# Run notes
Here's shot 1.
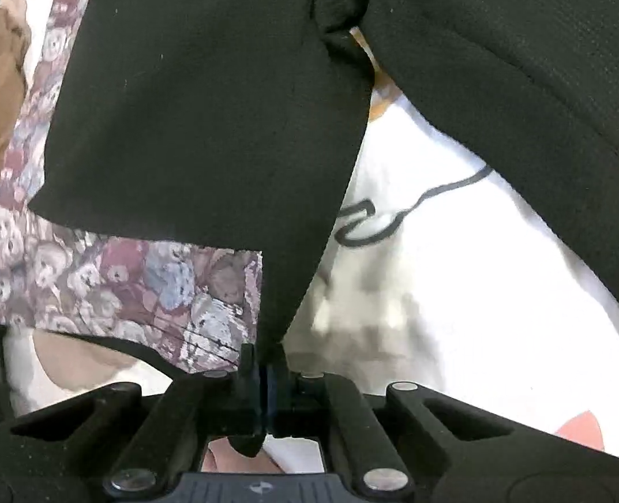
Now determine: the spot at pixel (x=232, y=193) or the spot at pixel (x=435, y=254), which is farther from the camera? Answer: spot at pixel (x=232, y=193)
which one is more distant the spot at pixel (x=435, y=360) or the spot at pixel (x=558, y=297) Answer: spot at pixel (x=435, y=360)
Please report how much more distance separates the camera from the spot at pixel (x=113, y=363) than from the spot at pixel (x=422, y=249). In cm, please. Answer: 10.9
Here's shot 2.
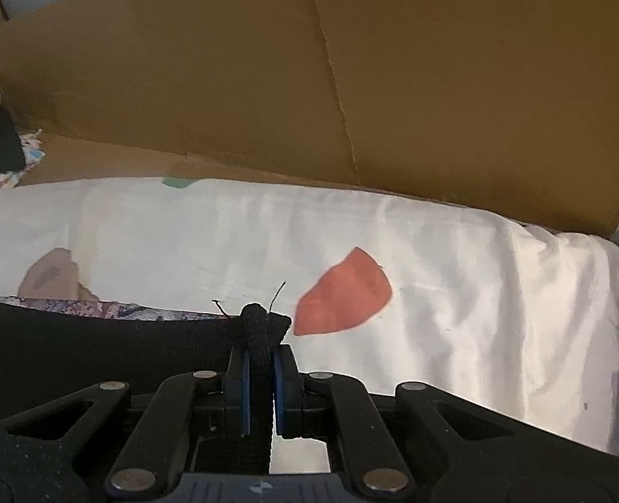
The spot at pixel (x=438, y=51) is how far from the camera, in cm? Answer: 27.5
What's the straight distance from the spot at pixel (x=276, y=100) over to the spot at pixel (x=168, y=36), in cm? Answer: 13.3
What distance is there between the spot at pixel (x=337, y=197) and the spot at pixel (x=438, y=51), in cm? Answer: 15.9
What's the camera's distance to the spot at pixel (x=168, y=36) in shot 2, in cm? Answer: 37.5
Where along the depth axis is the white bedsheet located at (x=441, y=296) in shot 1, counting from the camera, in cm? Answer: 15.5
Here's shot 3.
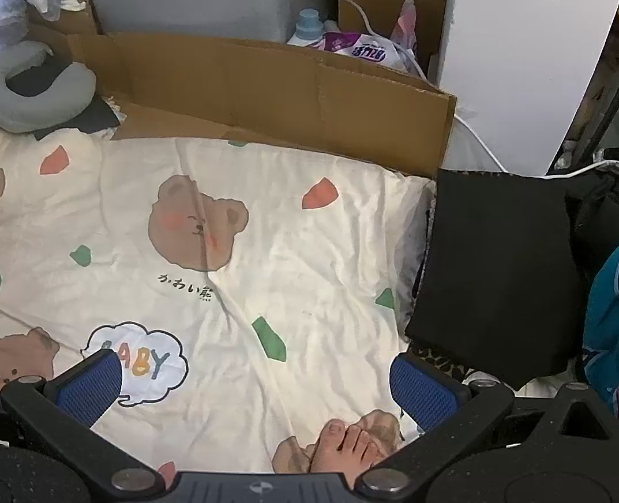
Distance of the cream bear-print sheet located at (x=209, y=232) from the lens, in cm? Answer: 77.4
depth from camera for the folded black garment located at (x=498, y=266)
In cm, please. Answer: 62.8
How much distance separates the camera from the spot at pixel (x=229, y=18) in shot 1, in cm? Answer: 19.8
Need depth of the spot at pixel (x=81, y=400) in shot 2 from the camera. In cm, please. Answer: 7.3
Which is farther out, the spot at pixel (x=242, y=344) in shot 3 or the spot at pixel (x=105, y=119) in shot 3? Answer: spot at pixel (x=105, y=119) in shot 3
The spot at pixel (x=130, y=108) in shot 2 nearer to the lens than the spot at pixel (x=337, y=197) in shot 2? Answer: nope
